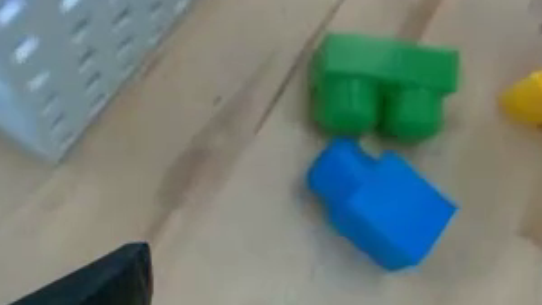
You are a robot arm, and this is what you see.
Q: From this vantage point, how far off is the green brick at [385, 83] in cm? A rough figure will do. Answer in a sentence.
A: The green brick at [385, 83] sits about 26 cm away.
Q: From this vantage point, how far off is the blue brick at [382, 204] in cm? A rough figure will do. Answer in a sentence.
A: The blue brick at [382, 204] sits about 24 cm away.
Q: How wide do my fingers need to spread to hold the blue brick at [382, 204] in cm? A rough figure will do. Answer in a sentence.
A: My estimate is 4 cm.
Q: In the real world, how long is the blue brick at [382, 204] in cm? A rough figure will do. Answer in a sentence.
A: It's 6 cm long.
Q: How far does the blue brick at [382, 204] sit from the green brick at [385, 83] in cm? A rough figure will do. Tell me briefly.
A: Somewhere around 6 cm.
